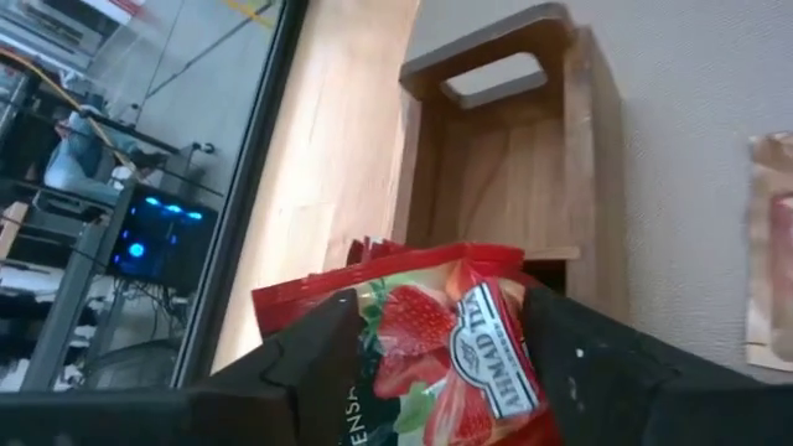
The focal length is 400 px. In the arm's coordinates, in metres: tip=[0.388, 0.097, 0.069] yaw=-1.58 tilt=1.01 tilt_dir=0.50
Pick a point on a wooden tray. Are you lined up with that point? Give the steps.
Wooden tray: at (513, 177)
Going straight down, the gripper lands at: (437, 296)
Error right in the image ≈ 0.004 m
Error up in the image ≈ 0.073 m
Image right, in the arm's axes = (cos(yaw), sin(yaw)) = (cos(-1.58), sin(-1.58)) = (-0.009, -1.000)
Image up, in the arm's axes = (-sin(yaw), cos(yaw)) = (1.000, -0.009)
Move = error right × image right + error up × image up = 0.004 × (-0.009, -1.000) + 0.073 × (1.000, -0.009) = (0.073, -0.005) m
Target = tip + move = (0.388, 0.097) + (0.073, -0.005) = (0.461, 0.092) m
Distance to move = √(0.073² + (-0.005)²) = 0.073 m
Lined up (within 0.02 m)? 0.073 ≥ 0.02, so no
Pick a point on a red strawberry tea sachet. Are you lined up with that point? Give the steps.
Red strawberry tea sachet: at (447, 390)
Going straight down, the gripper lands at: (437, 296)
Error right in the image ≈ 0.004 m
Error up in the image ≈ -0.025 m
Image right, in the arm's axes = (cos(yaw), sin(yaw)) = (cos(-1.58), sin(-1.58)) = (-0.009, -1.000)
Image up, in the arm's axes = (-sin(yaw), cos(yaw)) = (1.000, -0.009)
Move = error right × image right + error up × image up = 0.004 × (-0.009, -1.000) + (-0.025) × (1.000, -0.009) = (-0.025, -0.004) m
Target = tip + move = (0.388, 0.097) + (-0.025, -0.004) = (0.363, 0.093) m
Distance to move = √((-0.025)² + (-0.004)²) = 0.025 m
Lined up (within 0.02 m)? 0.025 ≥ 0.02, so no
